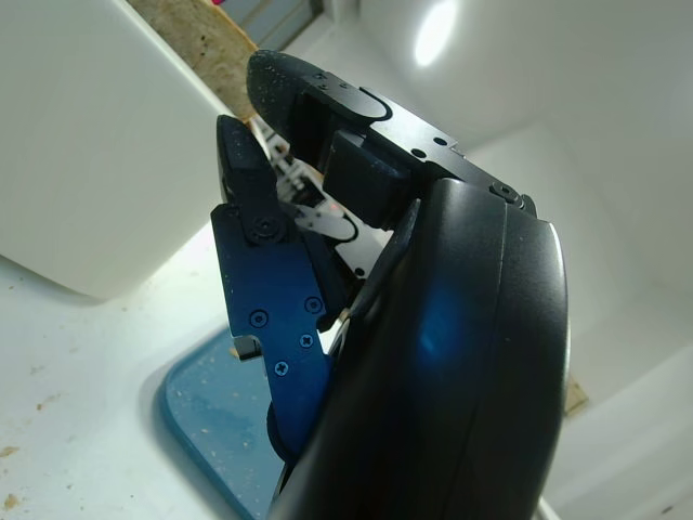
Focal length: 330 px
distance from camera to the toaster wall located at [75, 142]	17.1 cm
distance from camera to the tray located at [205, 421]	23.4 cm
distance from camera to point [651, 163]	221.9 cm
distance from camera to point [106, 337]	22.1 cm
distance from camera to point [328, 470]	5.7 cm
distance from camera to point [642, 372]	293.1 cm
